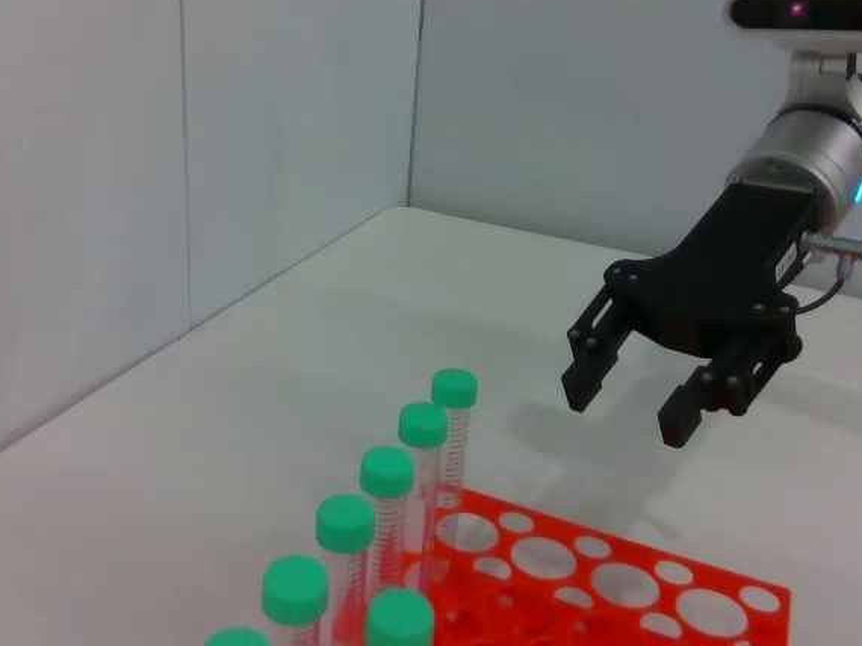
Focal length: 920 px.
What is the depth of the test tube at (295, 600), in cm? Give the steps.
Real size: about 2.0 cm
Opposite edges: (262, 600), (327, 600)
Apparent size = 327 - 262 = 65 px
Distance = focal length * real size / apparent size = 920 * 2.0 / 65 = 28.3 cm
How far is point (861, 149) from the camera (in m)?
0.49
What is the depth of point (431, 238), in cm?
91.1
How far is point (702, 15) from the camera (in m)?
0.82
